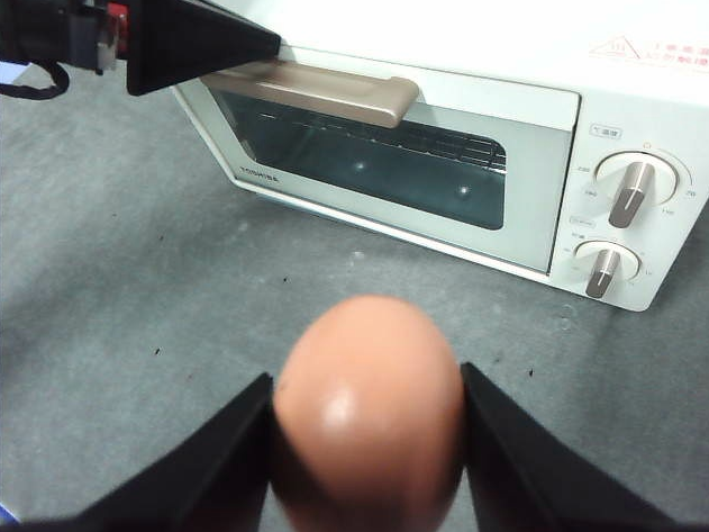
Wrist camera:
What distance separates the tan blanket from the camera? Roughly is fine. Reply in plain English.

I can't answer that: there isn't a tan blanket in the photo.

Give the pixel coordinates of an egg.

column 366, row 405

